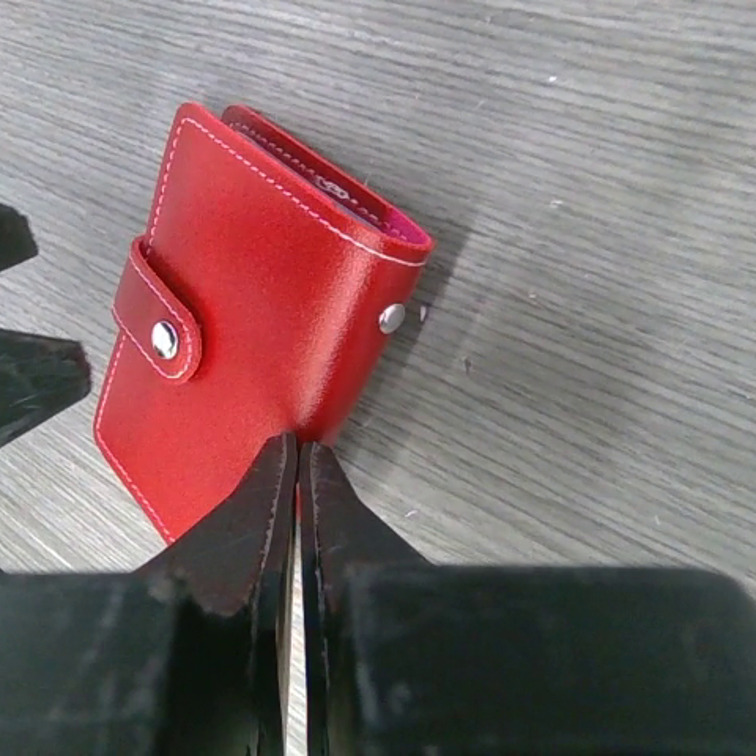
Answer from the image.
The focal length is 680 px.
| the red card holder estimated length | 107 mm |
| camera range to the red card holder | 144 mm |
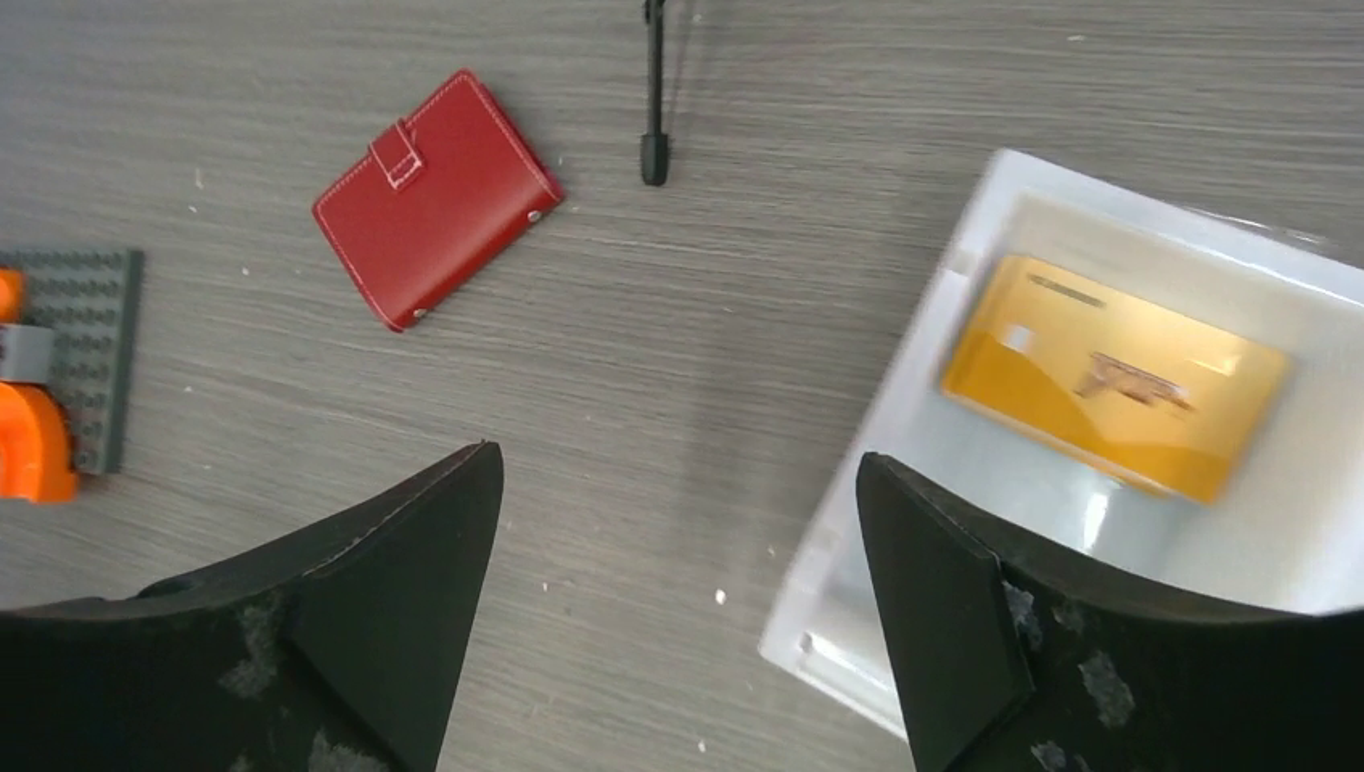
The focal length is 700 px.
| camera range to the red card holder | 317 mm |
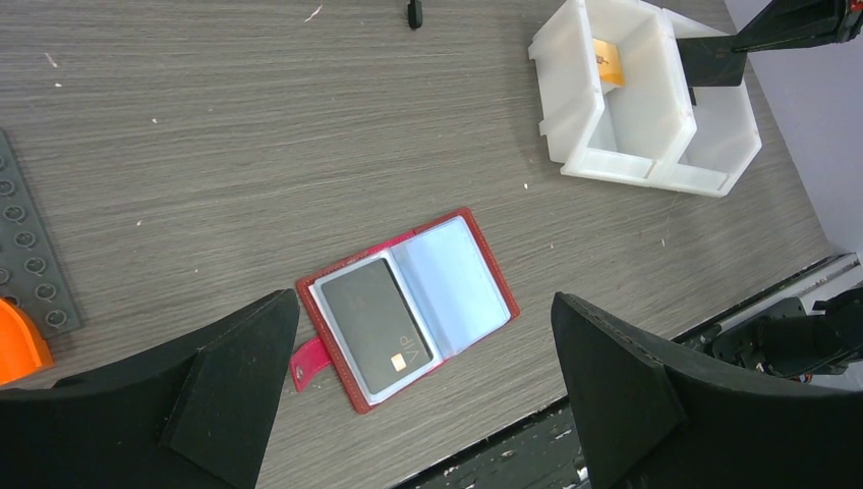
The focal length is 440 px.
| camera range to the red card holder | 300 mm |
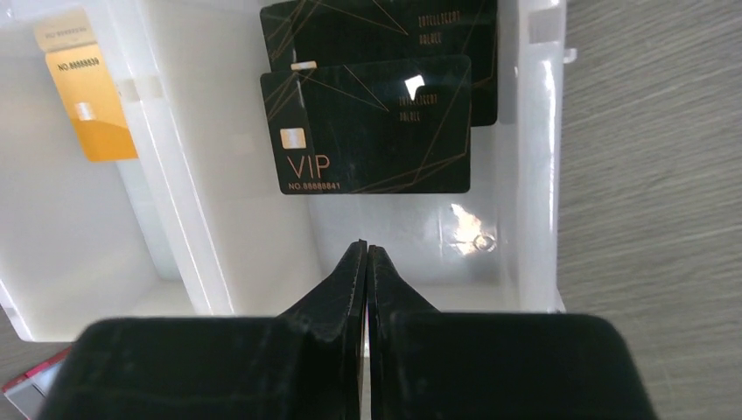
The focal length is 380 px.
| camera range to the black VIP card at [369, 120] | 145 mm |
